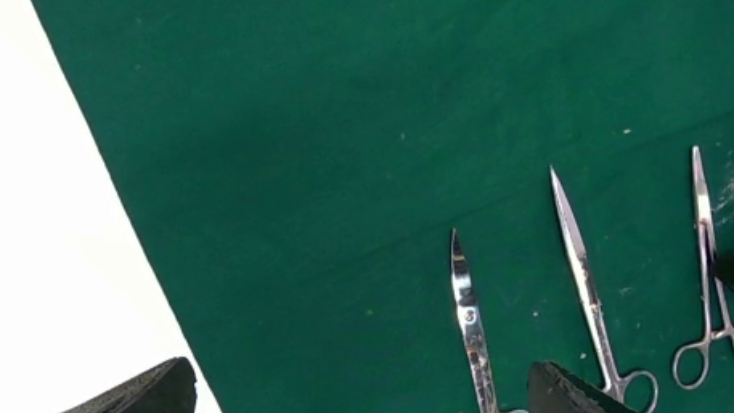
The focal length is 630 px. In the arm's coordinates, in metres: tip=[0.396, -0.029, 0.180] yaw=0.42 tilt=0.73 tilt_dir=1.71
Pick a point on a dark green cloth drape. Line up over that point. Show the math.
Dark green cloth drape: at (313, 89)
Spot straight below the gripper: (297, 275)
Gap right in the picture ≈ 0.008 m
Gap up in the picture ≈ 0.085 m
Picture right, in the arm's axes = (cos(yaw), sin(yaw)) = (cos(0.42), sin(0.42)) = (0.913, 0.408)
Picture up, in the arm's axes = (-sin(yaw), cos(yaw)) = (-0.408, 0.913)
Move = gap right · picture right + gap up · picture up = 0.008 · (0.913, 0.408) + 0.085 · (-0.408, 0.913) = (-0.027, 0.081) m
Goal = tip + move = (0.396, -0.029) + (-0.027, 0.081) = (0.369, 0.052) m
Distance to move = √((-0.027)² + 0.081²) = 0.085 m
Lined up already (within 0.02 m)? 0.085 ≥ 0.02, so no
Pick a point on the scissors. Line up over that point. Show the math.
Scissors: at (582, 265)
Spot straight below the gripper: (297, 275)
Gap right in the picture ≈ 0.150 m
Gap up in the picture ≈ 0.001 m
Picture right, in the arm's axes = (cos(yaw), sin(yaw)) = (cos(0.42), sin(0.42)) = (0.913, 0.408)
Picture up, in the arm's axes = (-sin(yaw), cos(yaw)) = (-0.408, 0.913)
Move = gap right · picture right + gap up · picture up = 0.150 · (0.913, 0.408) + 0.001 · (-0.408, 0.913) = (0.137, 0.062) m
Goal = tip + move = (0.396, -0.029) + (0.137, 0.062) = (0.533, 0.033) m
Distance to move = √(0.137² + 0.062²) = 0.150 m
Lined up already (within 0.02 m)? 0.150 ≥ 0.02, so no
